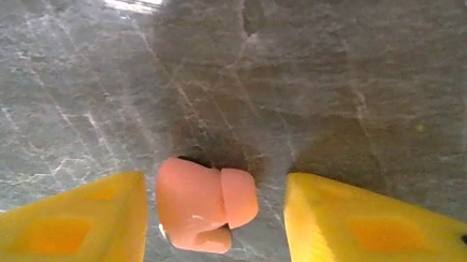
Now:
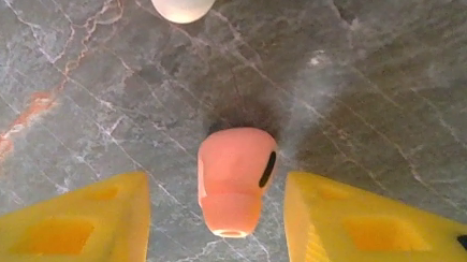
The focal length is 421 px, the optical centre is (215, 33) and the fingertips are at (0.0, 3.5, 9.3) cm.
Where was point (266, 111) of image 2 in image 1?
[139, 80]
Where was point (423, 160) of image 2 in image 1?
[260, 165]
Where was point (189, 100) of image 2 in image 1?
[65, 42]
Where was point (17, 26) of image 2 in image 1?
out of view
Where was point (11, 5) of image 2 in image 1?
out of view
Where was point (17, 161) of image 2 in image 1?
out of view
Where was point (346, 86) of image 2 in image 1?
[221, 86]
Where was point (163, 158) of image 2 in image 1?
[16, 86]
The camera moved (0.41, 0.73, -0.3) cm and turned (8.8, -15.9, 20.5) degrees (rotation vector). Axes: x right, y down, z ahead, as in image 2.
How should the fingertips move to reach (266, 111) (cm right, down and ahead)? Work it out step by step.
In image 1: (139, 80)
Lens distortion: small
Without the rotation = (139, 80) rotated by (-8.8, 15.9, -20.5) degrees = (288, 149)
Parallax in y = 149 − 111 = 38 px
Pixels from centre = 149 − 33 = 116 px
Depth = (focal length × move down − pixels from centre × move ahead) / parallax = (421 × 0.73 − 116 × (-0.3)) / 38 = (307.33 − (-34.8)) / 38 = 342.13 / 38 = 9.0 cm
Right of the camera = (x − centre x) × depth / focal length = (266 − 215) × 9.0 / 421 = 1.1 cm
Down from the camera = (y − centre y) × depth / focal length = (111 − 33) × 9.0 / 421 = 1.7 cm
From the fingertips = (right, down, depth) − fingertips = (1.1, 1.7, 9.0) − (0.0, 3.5, 9.3) = (1.1, -1.8, -0.3) cm
Would the fingertips close on that exact spot? no
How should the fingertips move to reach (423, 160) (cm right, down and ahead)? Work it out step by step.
In image 1: (260, 165)
Lens distortion: small
Without the rotation = (260, 165) rotated by (-8.8, 15.9, -20.5) degrees = (455, 204)
Parallax in y = 204 − 160 = 44 px
Pixels from centre = 204 − 33 = 171 px
Depth = (focal length × move down − pixels from centre × move ahead) / parallax = (421 × 0.73 − 171 × (-0.3)) / 44 = (307.33 − (-51.3)) / 44 = 358.63 / 44 = 8.2 cm
Right of the camera = (x − centre x) × depth / focal length = (423 − 215) × 8.2 / 421 = 4.1 cm
Down from the camera = (y − centre y) × depth / focal length = (160 − 33) × 8.2 / 421 = 2.5 cm
From the fingertips = (right, down, depth) − fingertips = (4.1, 2.5, 8.2) − (0.0, 3.5, 9.3) = (4.1, -1.0, -1.1) cm
Would the fingertips close on that exact spot? maybe
